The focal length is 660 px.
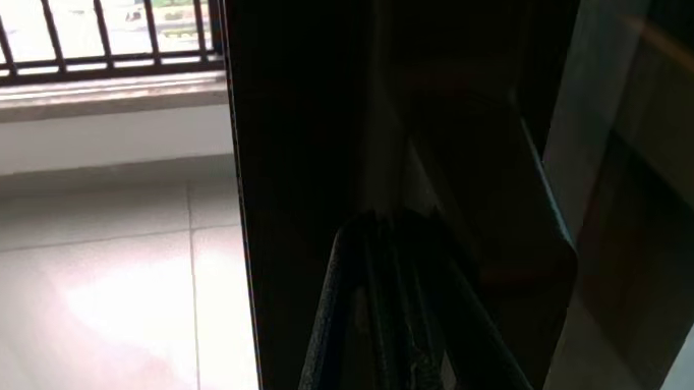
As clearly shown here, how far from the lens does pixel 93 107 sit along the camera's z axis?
181.1 cm

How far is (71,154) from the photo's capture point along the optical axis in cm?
187.1

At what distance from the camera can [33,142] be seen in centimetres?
182.8

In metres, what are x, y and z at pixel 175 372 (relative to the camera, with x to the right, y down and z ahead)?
(-0.381, 0.393, 1.408)

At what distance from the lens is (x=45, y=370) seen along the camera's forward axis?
140.2 cm

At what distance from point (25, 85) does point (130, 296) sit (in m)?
0.762

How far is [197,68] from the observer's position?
1.985m

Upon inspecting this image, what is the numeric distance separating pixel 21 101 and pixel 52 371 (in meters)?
0.773

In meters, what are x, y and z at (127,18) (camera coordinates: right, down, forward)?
(-0.644, -0.508, 1.951)

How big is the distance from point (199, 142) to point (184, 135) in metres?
0.047

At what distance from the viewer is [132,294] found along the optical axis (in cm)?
158.7

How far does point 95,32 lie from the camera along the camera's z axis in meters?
1.938

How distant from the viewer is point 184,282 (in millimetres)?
1623

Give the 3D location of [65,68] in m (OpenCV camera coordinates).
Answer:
(-0.824, -0.363, 1.934)

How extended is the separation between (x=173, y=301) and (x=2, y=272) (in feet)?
1.498

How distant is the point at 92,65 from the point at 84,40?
0.239 feet

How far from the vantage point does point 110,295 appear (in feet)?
5.202
